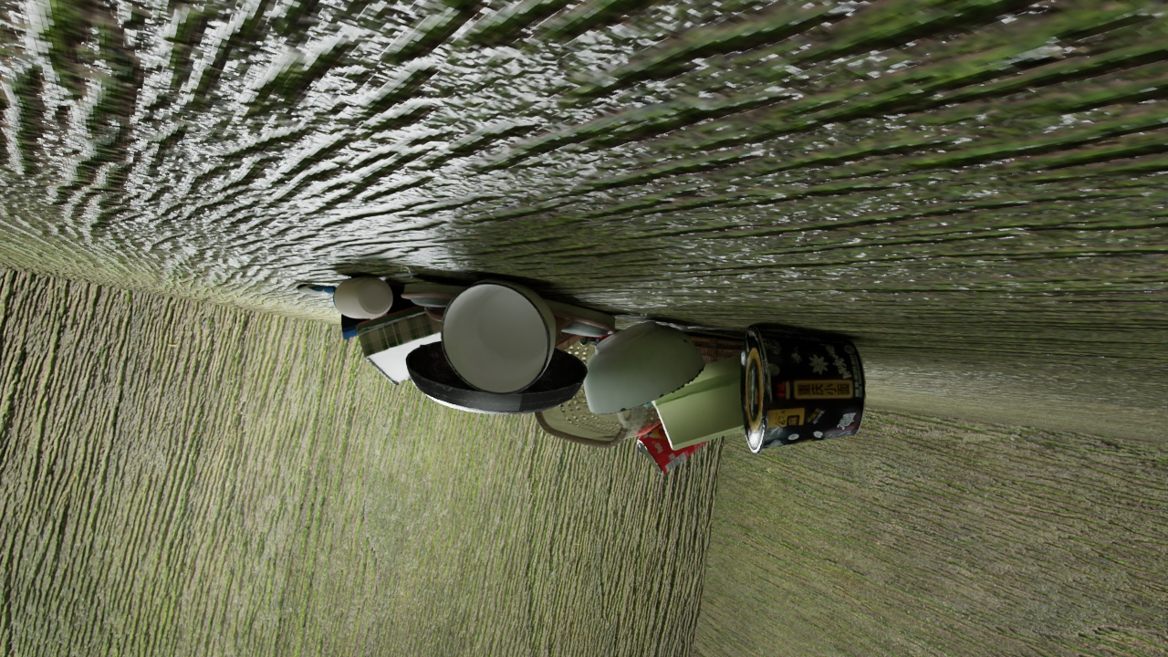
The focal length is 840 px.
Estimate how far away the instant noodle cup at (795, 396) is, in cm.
91.0
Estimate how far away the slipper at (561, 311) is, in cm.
98.6
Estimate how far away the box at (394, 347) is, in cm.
111.5
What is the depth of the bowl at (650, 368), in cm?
102.4
